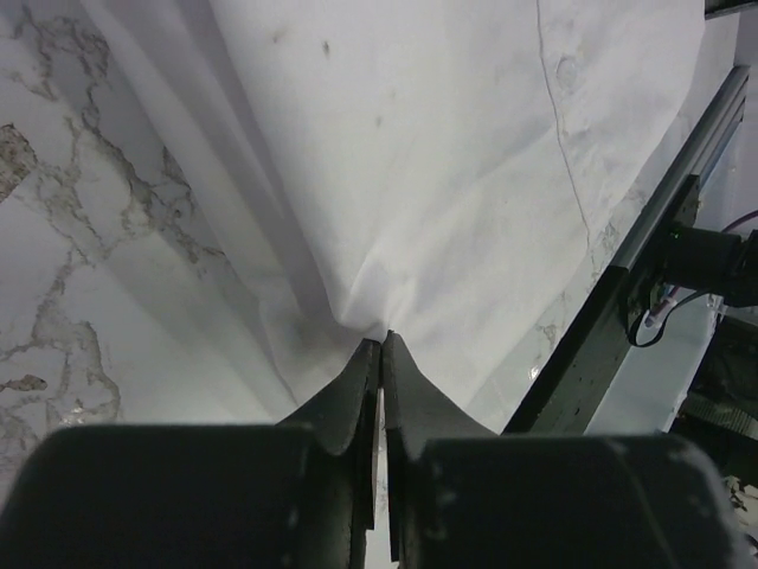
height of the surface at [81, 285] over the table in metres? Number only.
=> 0.000
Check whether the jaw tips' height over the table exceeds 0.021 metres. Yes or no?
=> Yes.
